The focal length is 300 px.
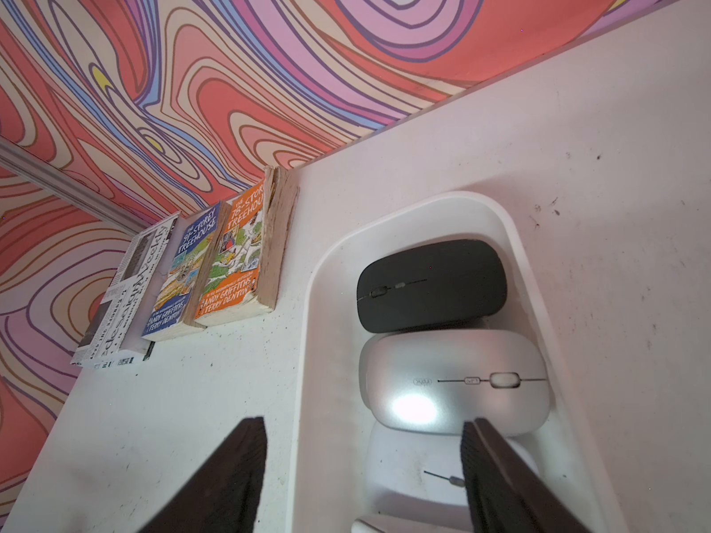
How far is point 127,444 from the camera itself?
0.411 metres

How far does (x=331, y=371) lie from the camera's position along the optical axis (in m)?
0.242

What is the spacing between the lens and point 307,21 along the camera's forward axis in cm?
35.8

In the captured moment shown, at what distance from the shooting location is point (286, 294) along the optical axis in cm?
36.9

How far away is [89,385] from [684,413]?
2.547 feet

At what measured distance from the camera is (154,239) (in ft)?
1.920

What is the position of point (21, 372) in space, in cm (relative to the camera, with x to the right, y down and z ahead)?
(-62.1, 18.5, 58.6)

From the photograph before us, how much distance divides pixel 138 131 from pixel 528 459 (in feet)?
2.245

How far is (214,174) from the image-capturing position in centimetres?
59.6

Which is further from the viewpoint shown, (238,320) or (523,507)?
(238,320)

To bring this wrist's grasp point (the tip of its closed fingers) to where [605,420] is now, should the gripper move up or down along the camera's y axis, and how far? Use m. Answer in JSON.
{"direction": "down", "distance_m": 0.032}

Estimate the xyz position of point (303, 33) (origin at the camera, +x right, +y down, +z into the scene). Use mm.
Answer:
(-63, -267, 369)

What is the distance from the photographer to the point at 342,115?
1.467ft

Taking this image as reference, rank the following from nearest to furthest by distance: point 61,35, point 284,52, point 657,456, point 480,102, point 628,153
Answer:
point 657,456 → point 628,153 → point 480,102 → point 284,52 → point 61,35

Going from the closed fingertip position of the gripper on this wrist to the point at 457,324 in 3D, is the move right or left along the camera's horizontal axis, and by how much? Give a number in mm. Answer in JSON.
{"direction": "right", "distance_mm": 68}

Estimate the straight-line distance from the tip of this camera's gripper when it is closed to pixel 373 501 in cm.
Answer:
14.6

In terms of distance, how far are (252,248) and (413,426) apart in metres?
0.298

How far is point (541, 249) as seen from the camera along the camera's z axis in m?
0.227

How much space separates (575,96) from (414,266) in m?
0.228

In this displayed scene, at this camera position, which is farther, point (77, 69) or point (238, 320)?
point (77, 69)

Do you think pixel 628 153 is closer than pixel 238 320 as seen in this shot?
Yes

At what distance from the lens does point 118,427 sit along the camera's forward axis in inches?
17.41

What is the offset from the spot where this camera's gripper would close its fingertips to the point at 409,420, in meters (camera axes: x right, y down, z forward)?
(0.029, 0.040, 0.091)

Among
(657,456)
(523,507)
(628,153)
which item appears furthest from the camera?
(628,153)

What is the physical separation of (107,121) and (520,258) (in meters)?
0.675

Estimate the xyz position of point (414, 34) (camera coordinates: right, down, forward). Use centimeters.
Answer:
(7.1, -25.5, 34.9)

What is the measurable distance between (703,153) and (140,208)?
0.915 m
